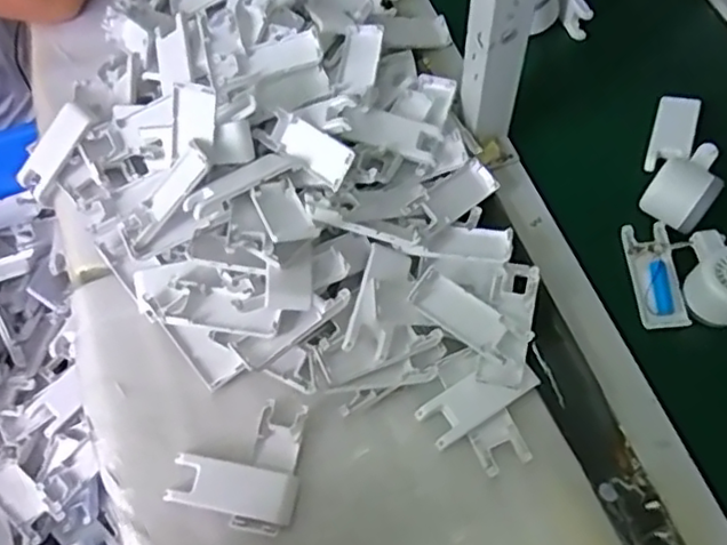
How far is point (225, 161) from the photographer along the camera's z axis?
0.627 m

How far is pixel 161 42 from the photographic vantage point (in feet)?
2.335

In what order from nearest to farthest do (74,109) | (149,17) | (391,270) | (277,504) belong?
(277,504) < (391,270) < (74,109) < (149,17)

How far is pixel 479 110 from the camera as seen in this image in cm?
65.3

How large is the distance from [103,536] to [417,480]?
0.344 metres

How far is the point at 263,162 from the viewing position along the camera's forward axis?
2.053 ft

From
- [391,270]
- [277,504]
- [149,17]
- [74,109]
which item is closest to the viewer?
[277,504]

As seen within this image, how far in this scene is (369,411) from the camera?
56.8 centimetres

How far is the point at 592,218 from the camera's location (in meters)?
0.656

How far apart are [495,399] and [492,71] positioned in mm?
292

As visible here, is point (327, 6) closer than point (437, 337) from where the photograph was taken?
No

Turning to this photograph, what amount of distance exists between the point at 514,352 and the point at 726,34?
1.396ft

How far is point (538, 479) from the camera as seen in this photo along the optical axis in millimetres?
532

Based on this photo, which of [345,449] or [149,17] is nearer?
[345,449]

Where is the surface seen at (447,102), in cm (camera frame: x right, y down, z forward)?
(8.4, -17.1, 67.9)

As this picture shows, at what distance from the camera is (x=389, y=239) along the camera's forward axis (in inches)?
23.73

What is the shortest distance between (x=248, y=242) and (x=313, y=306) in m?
0.077

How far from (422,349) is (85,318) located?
0.312 metres

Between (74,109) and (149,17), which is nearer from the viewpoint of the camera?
(74,109)

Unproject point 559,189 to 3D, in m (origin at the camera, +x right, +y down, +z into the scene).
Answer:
(0.197, -0.084, 0.677)

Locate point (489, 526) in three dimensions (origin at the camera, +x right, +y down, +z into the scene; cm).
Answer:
(9.8, 19.7, 52.2)

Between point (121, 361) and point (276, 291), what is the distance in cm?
15.7

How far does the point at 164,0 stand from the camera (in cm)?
78.9
